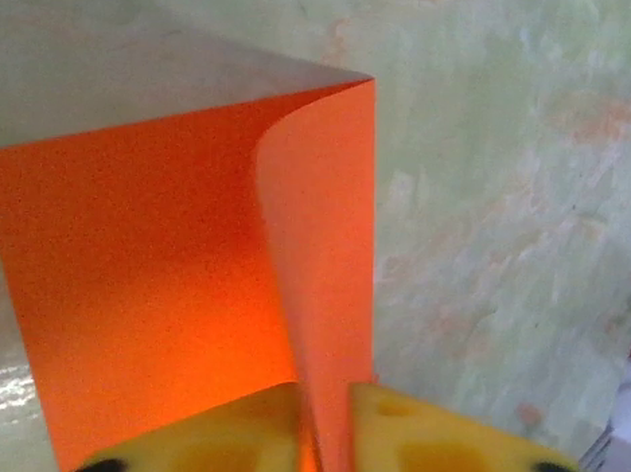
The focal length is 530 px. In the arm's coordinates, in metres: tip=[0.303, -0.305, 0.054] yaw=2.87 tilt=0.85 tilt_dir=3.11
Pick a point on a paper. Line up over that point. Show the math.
Paper: pixel (159, 279)
Going straight down, the gripper lands at: (201, 303)
Offset right in the picture ≈ -0.010 m
Offset up in the picture ≈ 0.009 m
Picture right, in the arm's axes = (cos(yaw), sin(yaw)) = (cos(2.87), sin(2.87)) = (-0.963, 0.268)
Picture up, in the arm's axes = (-sin(yaw), cos(yaw)) = (-0.268, -0.963)
Move = offset right × picture right + offset up × picture up = -0.010 × (-0.963, 0.268) + 0.009 × (-0.268, -0.963) = (0.007, -0.011) m
Target = tip + move = (0.303, -0.305) + (0.007, -0.011) = (0.310, -0.316) m
Length of the move = √(0.007² + (-0.011)²) = 0.013 m
Already lined up (within 0.02 m)? 0.013 < 0.02, so yes
